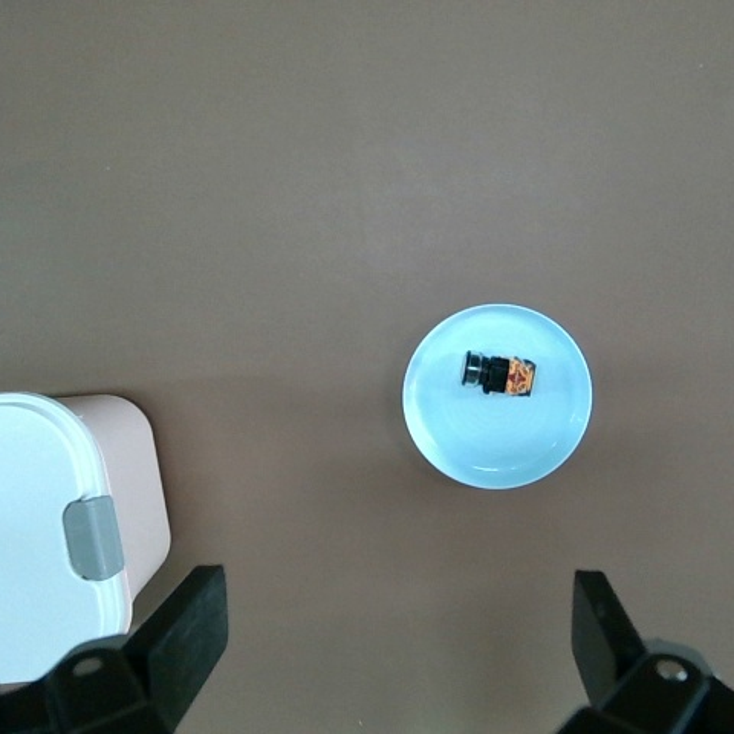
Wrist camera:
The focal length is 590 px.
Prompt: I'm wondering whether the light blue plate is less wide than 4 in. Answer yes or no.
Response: no

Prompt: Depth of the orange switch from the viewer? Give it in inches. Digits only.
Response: 22.4

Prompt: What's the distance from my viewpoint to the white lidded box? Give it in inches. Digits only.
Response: 18.0

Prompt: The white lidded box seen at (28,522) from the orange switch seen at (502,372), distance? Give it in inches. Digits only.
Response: 16.3

